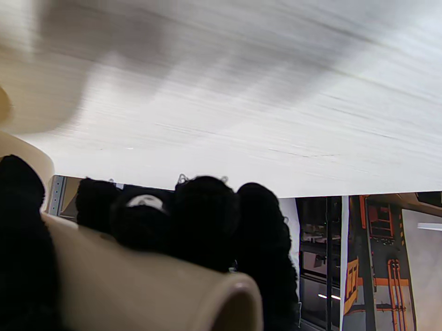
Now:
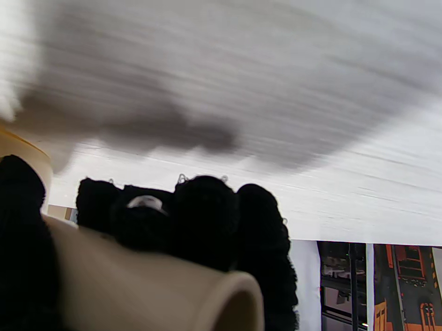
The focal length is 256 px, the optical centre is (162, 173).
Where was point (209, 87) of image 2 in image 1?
out of view
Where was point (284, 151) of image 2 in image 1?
[244, 31]
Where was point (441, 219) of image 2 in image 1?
[413, 144]
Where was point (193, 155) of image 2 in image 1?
[148, 53]
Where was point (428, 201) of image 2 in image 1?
[399, 112]
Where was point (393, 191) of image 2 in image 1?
[363, 99]
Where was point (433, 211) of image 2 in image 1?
[405, 130]
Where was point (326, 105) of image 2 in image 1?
out of view
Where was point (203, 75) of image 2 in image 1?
out of view
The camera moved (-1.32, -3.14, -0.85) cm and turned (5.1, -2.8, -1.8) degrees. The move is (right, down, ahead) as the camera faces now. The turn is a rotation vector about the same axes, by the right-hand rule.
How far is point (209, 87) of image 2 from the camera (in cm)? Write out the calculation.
Match in image 1: out of view, so can't triangulate
Estimated depth ≈ 6.6 cm
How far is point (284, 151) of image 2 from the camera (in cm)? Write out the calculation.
Match in image 1: (244, 31)
Lens distortion: small
Corrected for the turn = (244, 31) rotated by (-5.1, 2.8, 1.8) degrees = (258, 60)
Shift in y = 60 - 151 = -91 px
Pixels from centre = 60 - 173 = -113 px
Depth = (focal length * move down - pixels from centre * move ahead) / shift = (256 * (-3.14) - (-113) * (-0.85)) / (-91) = (-803.84 - 96.05) / (-91) = -899.89 / (-91) = 9.9 cm
